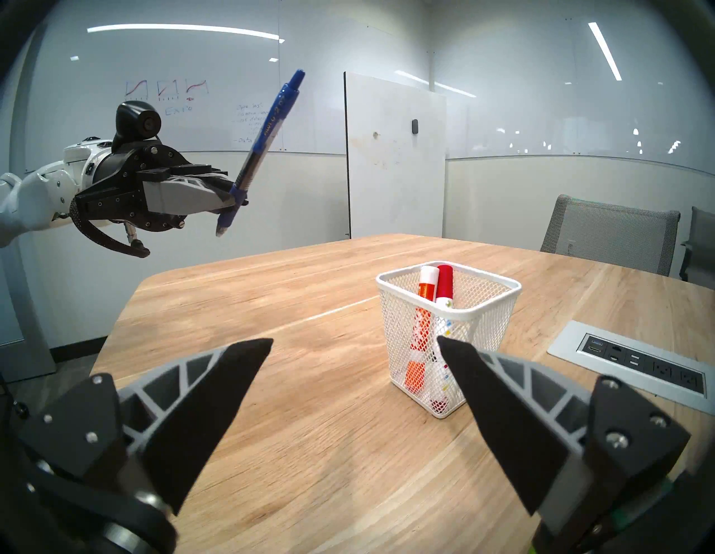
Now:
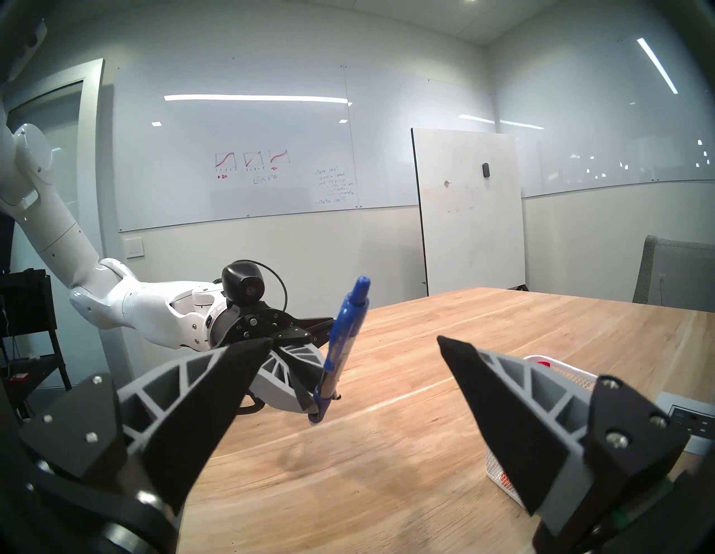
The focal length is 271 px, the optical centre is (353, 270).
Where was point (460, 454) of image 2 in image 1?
[364, 363]
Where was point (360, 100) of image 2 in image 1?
[292, 38]
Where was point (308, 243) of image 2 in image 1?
hidden
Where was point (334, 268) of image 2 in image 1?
[254, 214]
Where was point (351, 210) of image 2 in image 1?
[274, 153]
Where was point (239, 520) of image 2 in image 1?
hidden
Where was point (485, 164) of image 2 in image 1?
[415, 121]
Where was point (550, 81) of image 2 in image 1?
[488, 48]
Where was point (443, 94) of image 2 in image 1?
[380, 43]
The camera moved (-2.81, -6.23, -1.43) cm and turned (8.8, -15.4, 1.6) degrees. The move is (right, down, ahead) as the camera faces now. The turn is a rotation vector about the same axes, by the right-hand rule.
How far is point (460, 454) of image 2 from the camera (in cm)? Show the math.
Match in image 1: (364, 363)
Lens distortion: too large to triangulate
Depth ≈ 28.0 cm
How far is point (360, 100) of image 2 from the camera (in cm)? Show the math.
Match in image 1: (292, 38)
Lens distortion: too large to triangulate
Depth ≈ 211.5 cm
